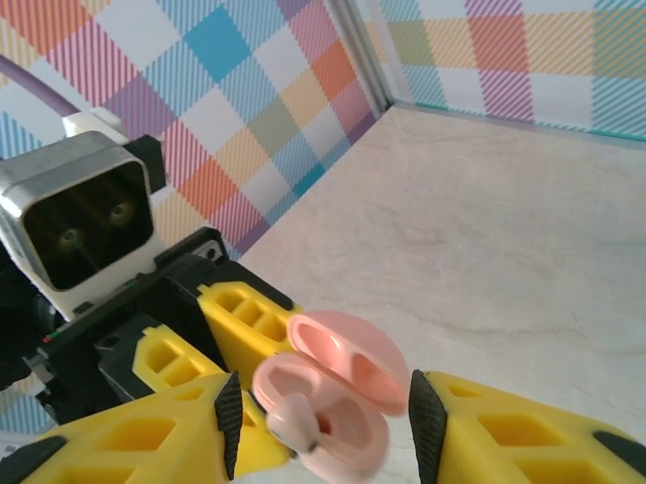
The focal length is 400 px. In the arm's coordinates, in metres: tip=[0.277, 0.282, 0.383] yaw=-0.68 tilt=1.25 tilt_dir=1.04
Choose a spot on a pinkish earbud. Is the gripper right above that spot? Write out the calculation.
Pinkish earbud: pixel (293, 422)
Spot straight below the gripper: (378, 440)
Error right in the picture ≈ -0.020 m
Error up in the picture ≈ 0.003 m
Picture right, in the arm's axes = (cos(yaw), sin(yaw)) = (cos(-0.68), sin(-0.68)) = (0.778, -0.629)
Picture up, in the arm's axes = (-sin(yaw), cos(yaw)) = (0.629, 0.778)
Move = error right × picture right + error up × picture up = -0.020 × (0.778, -0.629) + 0.003 × (0.629, 0.778) = (-0.014, 0.015) m
New position = tip + move = (0.277, 0.282) + (-0.014, 0.015) = (0.263, 0.297) m
Length of the move = √((-0.014)² + 0.015²) = 0.021 m
Lined up (within 0.02 m)? 0.021 ≥ 0.02, so no
